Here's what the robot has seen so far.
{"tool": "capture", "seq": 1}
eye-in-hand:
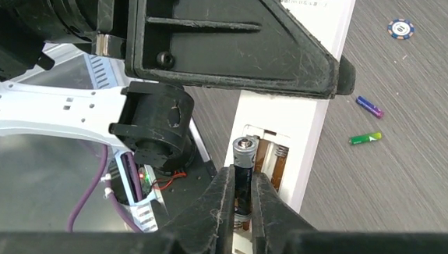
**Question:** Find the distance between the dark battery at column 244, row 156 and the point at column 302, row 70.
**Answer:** Estimated: 0.041 meters.

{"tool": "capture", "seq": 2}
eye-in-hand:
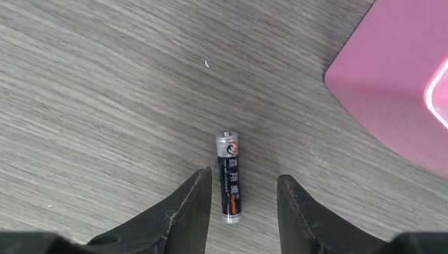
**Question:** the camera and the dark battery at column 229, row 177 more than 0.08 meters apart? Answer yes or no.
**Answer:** yes

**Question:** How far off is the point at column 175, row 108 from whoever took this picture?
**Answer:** Looks like 0.155 meters.

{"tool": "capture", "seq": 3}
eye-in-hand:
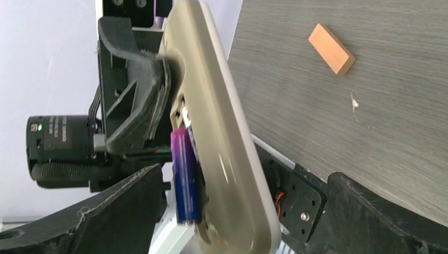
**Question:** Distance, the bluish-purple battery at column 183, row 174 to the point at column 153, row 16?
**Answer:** 0.189 meters or so.

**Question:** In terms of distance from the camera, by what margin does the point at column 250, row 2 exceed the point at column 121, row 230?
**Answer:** About 0.488 meters.

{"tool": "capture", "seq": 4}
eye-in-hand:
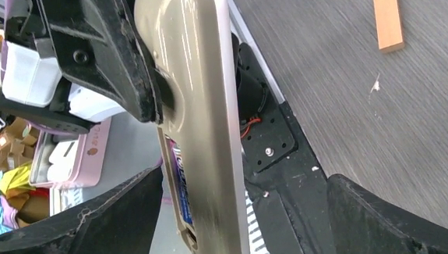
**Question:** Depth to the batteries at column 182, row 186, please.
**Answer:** About 0.148 meters from the camera.

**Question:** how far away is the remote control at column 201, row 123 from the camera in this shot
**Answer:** Approximately 0.119 meters.

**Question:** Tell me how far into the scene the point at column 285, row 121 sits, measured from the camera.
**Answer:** The point at column 285, row 121 sits about 0.424 meters away.

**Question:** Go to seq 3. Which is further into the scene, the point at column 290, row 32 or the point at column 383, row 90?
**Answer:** That would be the point at column 290, row 32.

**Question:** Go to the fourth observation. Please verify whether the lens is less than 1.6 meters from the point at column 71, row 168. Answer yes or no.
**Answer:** yes

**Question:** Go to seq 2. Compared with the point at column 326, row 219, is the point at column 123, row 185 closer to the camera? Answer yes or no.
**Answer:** no

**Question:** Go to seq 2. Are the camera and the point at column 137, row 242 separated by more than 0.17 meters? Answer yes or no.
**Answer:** no

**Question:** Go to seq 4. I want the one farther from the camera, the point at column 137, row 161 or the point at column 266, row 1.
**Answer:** It would be the point at column 137, row 161.

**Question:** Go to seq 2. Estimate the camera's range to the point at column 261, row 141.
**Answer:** 0.158 meters or so.

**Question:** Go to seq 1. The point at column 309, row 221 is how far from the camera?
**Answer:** It's about 0.423 meters away.

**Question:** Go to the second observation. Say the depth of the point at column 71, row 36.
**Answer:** Somewhere near 0.148 meters.

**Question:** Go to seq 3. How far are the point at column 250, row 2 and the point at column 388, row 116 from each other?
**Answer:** Straight line: 0.355 meters.

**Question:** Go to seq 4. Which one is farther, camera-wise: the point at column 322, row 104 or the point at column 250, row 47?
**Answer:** I'd go with the point at column 250, row 47.

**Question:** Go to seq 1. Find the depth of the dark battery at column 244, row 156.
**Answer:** It's about 0.138 meters away.

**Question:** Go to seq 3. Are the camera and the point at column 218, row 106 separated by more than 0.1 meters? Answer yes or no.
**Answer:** yes

